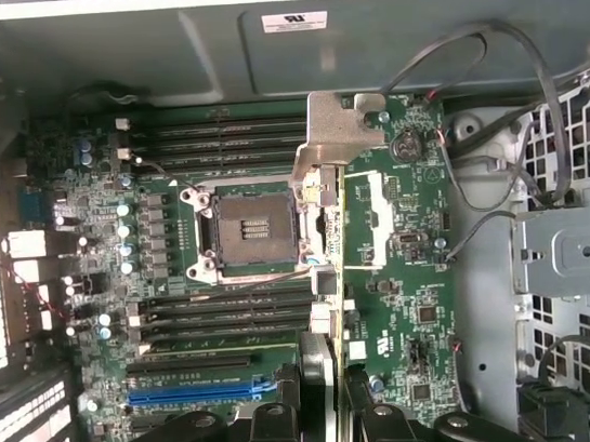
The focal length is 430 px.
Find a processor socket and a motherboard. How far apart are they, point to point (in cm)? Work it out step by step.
Processor socket: at (247, 230), depth: about 30.8 cm
Motherboard: at (408, 300), depth: about 31.6 cm
Gap in the image plane: about 12.9 cm
Depth gap = 31.6 - 30.8 = 0.8 cm
Distance = sqrt(gap in the image plane^2 + depth gap^2) = sqrt(12.9^2 + 0.8^2) = 12.9 cm
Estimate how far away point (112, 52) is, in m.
0.222
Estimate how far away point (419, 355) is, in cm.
31.6
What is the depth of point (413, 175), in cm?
31.2
